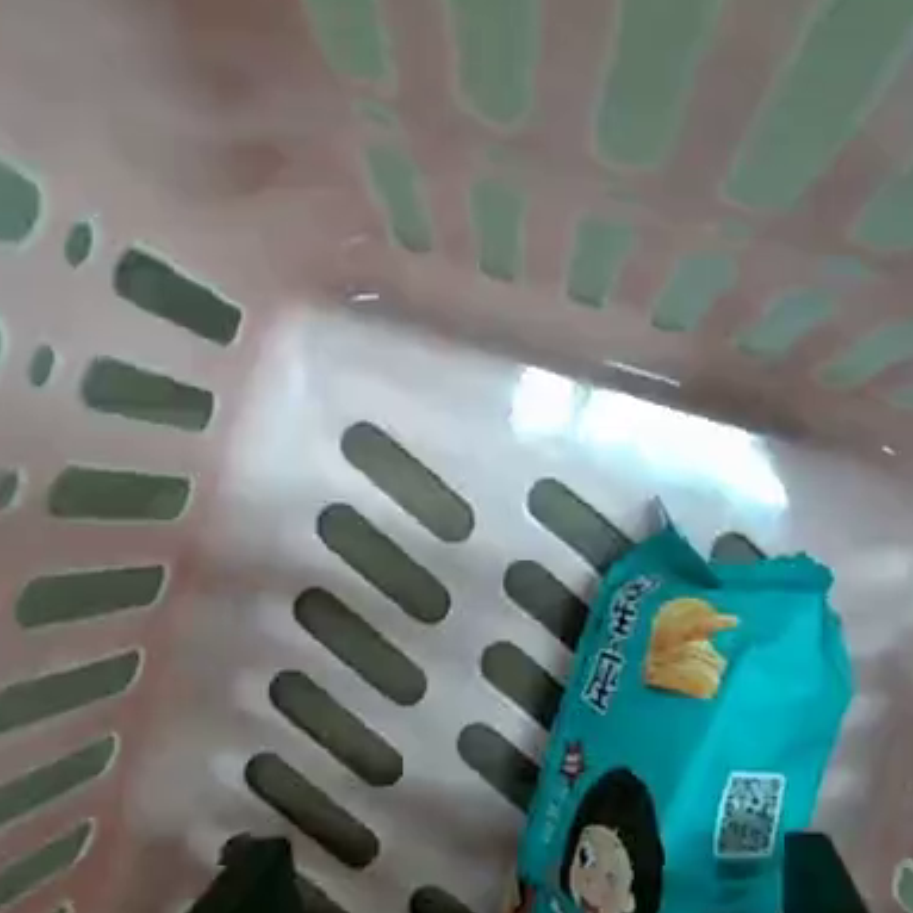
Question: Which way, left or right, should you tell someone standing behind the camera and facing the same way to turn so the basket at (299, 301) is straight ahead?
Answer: left

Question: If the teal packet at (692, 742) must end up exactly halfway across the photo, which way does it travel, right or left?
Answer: left

